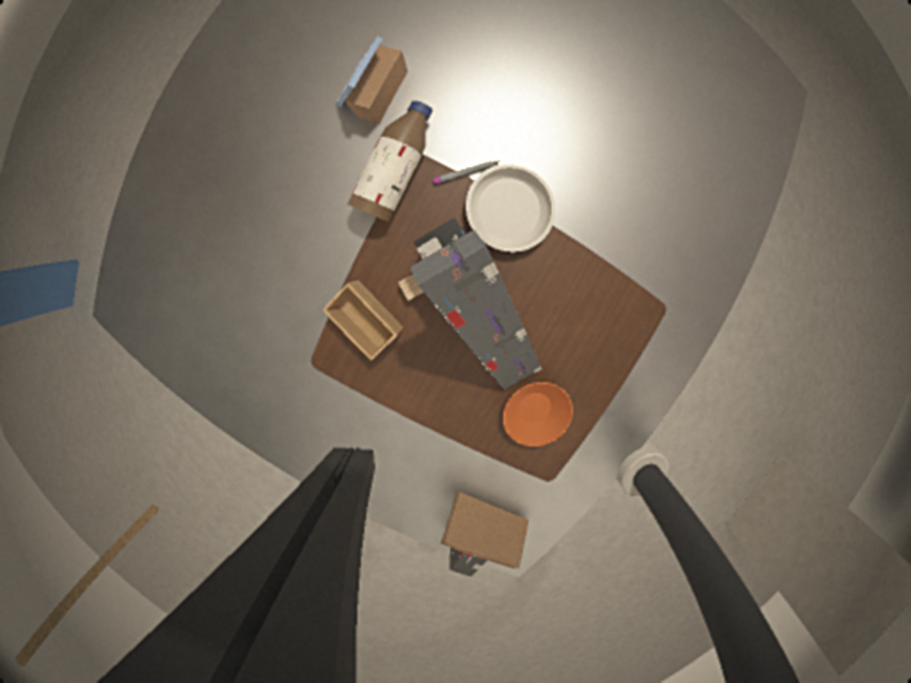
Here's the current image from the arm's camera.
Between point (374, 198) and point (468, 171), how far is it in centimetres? 12.4 cm.
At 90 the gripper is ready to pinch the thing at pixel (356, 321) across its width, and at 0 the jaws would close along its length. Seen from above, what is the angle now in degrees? 47°.
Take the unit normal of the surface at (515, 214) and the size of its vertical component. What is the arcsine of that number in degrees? 90°.
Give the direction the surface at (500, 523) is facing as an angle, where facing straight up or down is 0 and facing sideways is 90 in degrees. 59°.
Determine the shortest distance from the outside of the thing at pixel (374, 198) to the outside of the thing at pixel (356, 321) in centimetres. 8.5 cm.
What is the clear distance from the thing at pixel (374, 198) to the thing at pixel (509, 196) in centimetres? 7.1 cm.
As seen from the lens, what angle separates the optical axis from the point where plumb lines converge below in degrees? 14°.
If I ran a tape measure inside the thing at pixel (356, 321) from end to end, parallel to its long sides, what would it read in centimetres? 8.2 cm.
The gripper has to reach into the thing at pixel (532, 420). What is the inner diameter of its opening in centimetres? 9.3 cm.
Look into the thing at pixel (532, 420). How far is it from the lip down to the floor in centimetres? 2.5 cm.
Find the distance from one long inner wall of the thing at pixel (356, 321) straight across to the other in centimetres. 4.2 cm.
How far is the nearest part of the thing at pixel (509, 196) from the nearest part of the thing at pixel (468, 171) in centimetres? 1.1 cm.
